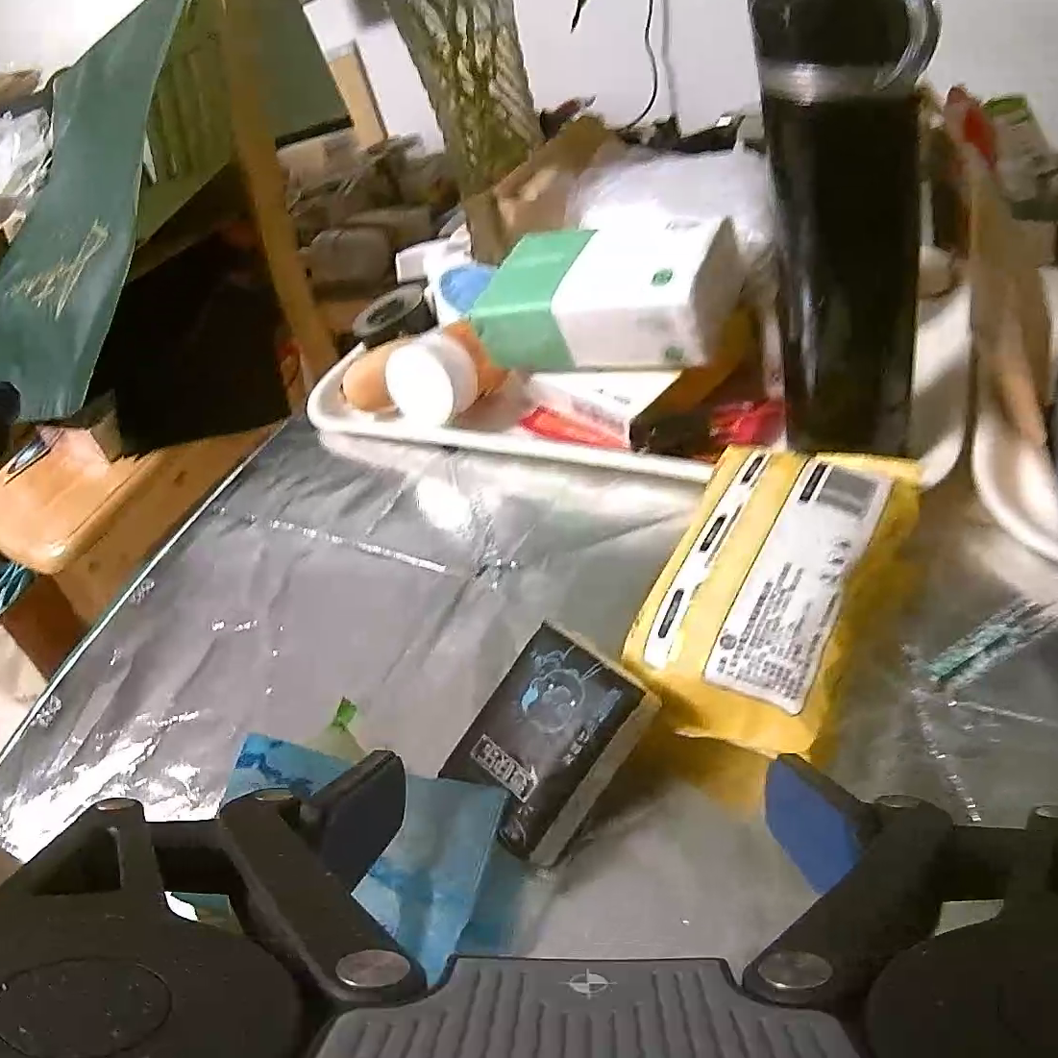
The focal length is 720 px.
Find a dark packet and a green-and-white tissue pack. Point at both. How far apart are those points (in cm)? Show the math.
Dark packet: pixel (554, 736), depth ≈ 23.6 cm
Green-and-white tissue pack: pixel (607, 294), depth ≈ 33.4 cm
Difference in the image plane ≈ 19.5 cm
Depth difference = 33.4 - 23.6 = 9.8 cm
Straight-line distance = √(difference in the image plane² + depth difference²) = √(19.5² + 9.8²) = 21.8 cm
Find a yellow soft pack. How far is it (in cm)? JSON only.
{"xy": [780, 597], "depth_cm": 24.6}
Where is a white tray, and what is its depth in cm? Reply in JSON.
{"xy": [492, 433], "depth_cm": 41.7}
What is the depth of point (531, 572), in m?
0.35
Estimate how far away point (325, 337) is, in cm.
75.6
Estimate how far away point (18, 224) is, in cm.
67.0
